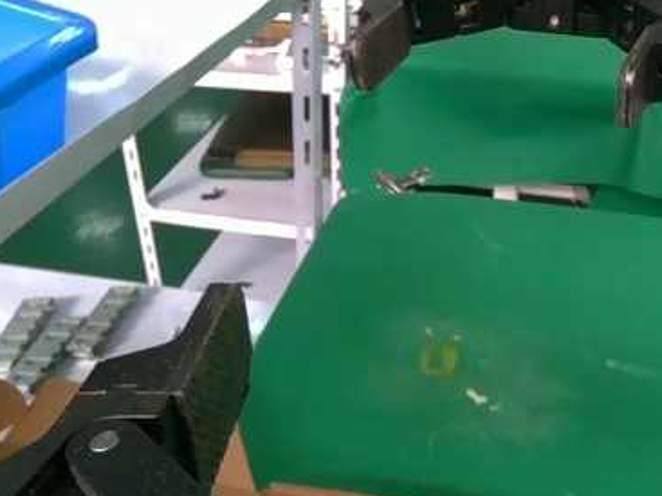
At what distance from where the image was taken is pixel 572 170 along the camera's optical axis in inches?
54.92

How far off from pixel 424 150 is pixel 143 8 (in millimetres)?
916

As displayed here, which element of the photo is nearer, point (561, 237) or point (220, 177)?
point (561, 237)

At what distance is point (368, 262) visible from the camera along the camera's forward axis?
801 mm

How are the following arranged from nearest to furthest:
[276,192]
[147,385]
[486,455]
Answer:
[147,385], [486,455], [276,192]

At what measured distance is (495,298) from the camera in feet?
2.439

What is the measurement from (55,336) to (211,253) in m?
0.980

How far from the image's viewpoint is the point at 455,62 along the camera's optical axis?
1.357m

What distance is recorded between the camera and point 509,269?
0.784 meters

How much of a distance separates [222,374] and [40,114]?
28.7 cm

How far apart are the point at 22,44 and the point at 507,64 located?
1057mm

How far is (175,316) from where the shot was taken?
0.939m

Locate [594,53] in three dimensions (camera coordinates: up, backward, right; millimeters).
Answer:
(353, -1367, 477)

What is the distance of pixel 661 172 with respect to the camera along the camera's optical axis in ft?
4.182

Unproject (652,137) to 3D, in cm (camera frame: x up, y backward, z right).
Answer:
(19.0, -129.1, 55.4)

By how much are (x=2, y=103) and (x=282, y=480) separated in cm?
33.7

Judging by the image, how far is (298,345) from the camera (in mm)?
700

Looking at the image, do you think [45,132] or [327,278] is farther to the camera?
[327,278]

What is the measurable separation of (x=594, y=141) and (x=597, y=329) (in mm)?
742

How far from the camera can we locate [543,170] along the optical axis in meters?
1.412

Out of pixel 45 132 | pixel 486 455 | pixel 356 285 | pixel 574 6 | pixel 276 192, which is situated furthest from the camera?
pixel 276 192

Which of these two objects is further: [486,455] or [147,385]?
[486,455]

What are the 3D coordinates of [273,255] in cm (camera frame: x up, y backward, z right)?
(-1.7, -185.8, -12.4)
